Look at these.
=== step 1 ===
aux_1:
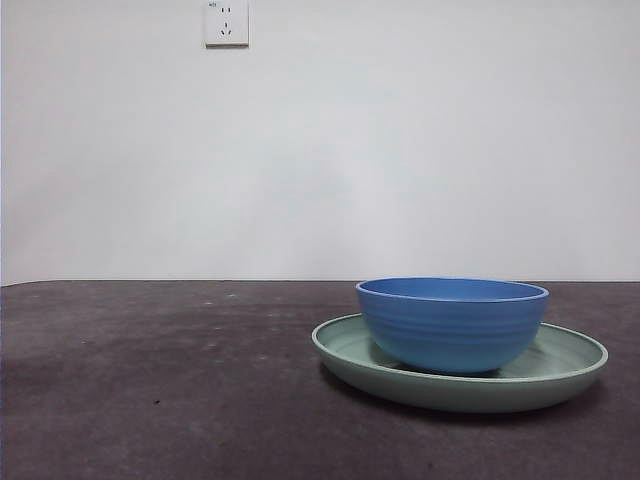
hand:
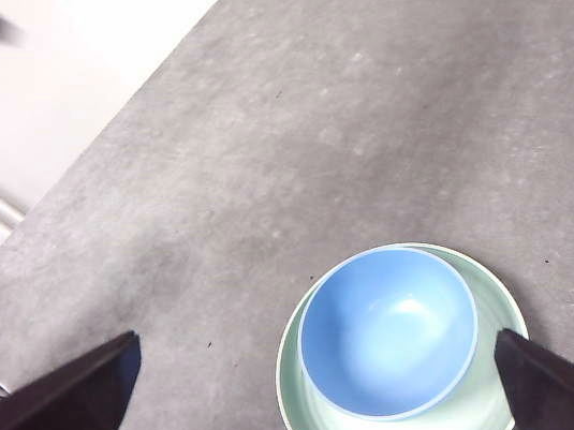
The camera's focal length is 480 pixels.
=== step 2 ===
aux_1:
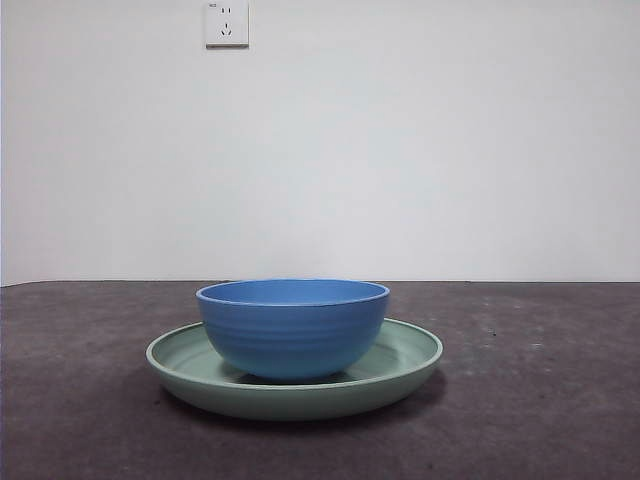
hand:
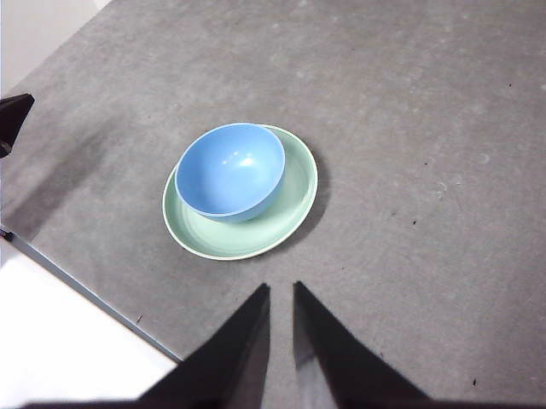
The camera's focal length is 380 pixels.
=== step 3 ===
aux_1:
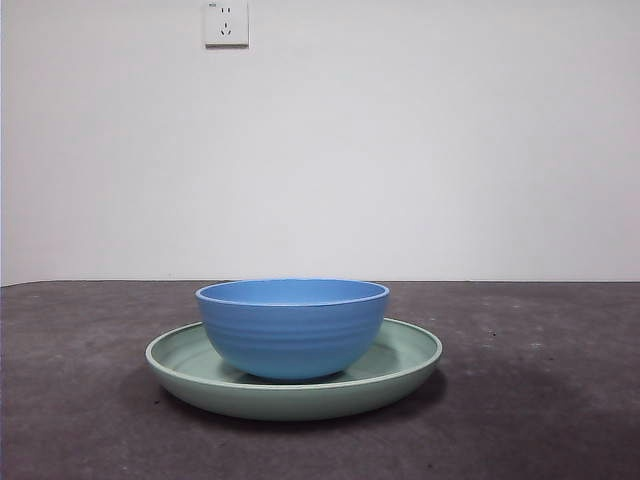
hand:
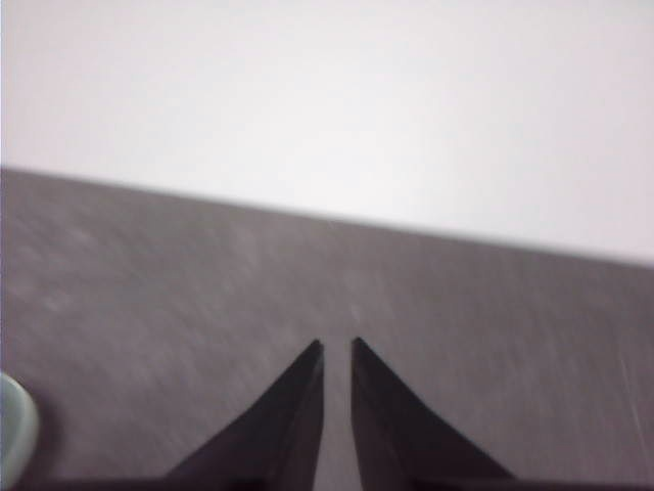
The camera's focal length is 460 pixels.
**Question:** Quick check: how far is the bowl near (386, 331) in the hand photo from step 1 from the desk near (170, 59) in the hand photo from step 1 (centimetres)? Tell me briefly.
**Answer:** Close to 70.6 cm.

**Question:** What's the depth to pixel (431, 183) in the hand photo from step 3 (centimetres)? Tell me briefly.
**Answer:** It's about 70.1 cm away.

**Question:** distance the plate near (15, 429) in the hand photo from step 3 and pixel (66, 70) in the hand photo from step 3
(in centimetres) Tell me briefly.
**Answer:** About 62.8 cm, straight-line.

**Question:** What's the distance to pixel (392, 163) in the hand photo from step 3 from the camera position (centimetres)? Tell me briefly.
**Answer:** Approximately 70.0 cm.

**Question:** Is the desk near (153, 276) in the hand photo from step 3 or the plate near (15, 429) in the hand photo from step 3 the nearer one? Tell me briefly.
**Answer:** It's the plate.

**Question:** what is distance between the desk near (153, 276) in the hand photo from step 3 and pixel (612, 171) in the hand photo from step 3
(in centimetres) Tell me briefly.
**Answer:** Approximately 61.9 cm.

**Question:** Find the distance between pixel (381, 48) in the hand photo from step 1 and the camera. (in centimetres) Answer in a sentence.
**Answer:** Pixel (381, 48) in the hand photo from step 1 sits about 64.3 cm away.

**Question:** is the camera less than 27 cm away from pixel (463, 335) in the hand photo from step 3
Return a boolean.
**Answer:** False

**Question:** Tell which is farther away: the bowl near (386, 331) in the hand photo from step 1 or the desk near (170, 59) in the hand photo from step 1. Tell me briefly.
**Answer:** It's the desk.

